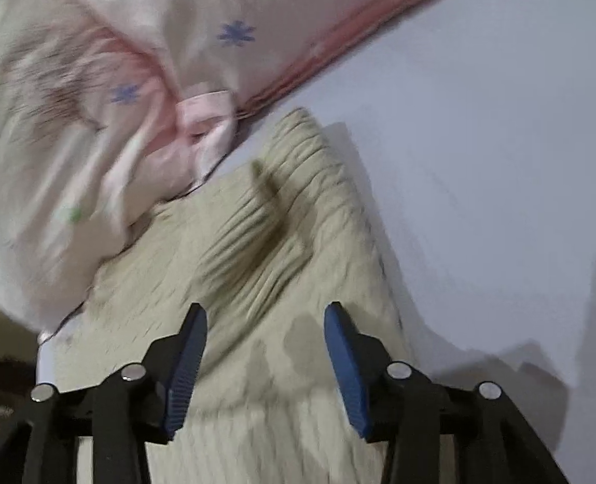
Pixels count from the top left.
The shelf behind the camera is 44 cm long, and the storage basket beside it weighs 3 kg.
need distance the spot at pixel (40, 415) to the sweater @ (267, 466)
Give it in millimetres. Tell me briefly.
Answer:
It's about 111 mm.
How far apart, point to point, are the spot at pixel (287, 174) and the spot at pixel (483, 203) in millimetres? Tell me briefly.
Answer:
Approximately 118 mm.
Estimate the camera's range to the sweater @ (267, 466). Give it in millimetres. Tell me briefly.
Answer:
127 mm from the camera.
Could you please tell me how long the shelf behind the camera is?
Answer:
44 cm long
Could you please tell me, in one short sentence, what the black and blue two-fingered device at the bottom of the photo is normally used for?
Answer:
It is normally used for grasping and picking up objects.
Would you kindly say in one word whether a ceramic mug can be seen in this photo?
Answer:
No
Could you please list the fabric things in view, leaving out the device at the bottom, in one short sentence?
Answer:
There is a beige ribbed or knitted cloth item, a white patterned fabric with pink edging, and a pale, smooth surface that looks like a sheet.
